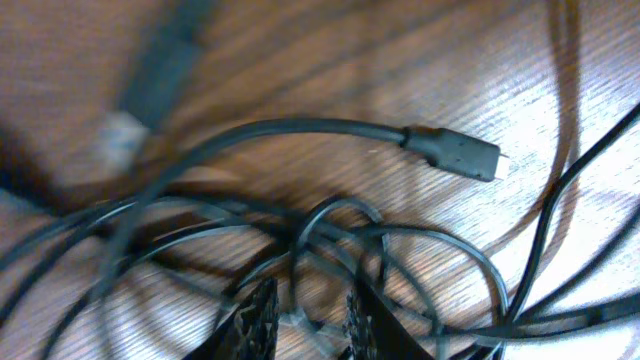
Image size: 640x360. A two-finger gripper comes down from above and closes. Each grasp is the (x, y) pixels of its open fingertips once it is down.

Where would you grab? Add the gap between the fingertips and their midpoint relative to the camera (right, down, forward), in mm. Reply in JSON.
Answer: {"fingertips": [[418, 199], [455, 93]], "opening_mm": 35, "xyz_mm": [37, -11, 105]}

